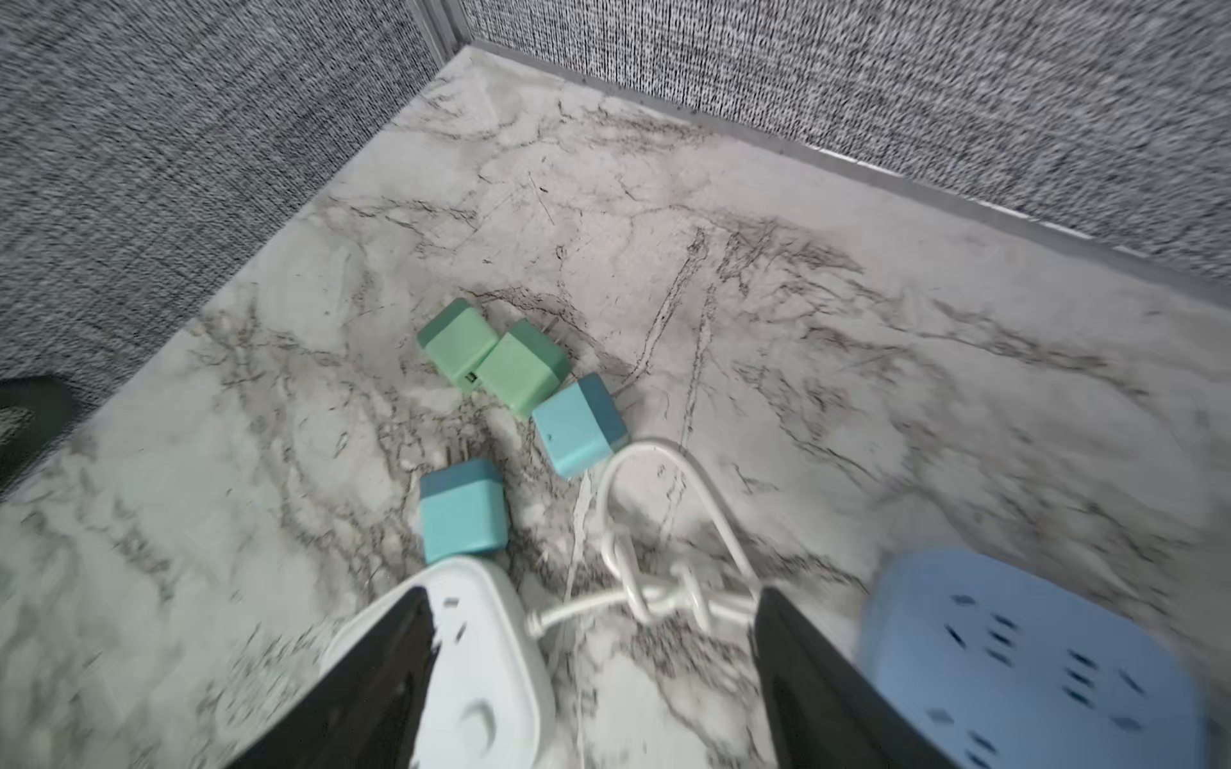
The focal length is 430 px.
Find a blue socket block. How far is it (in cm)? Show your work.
Location: (463, 516)
Edges: (420, 516), (505, 503)
Span in the image = √((505 - 420)² + (516 - 503)²) = 86 px
True span ≈ 4.6 cm
Distance from the camera = focal length × true span / span in the image = 430 × 4.6 / 86 = 23.0 cm
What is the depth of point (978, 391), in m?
0.240
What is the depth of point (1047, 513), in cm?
21.2
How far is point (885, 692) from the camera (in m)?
0.171
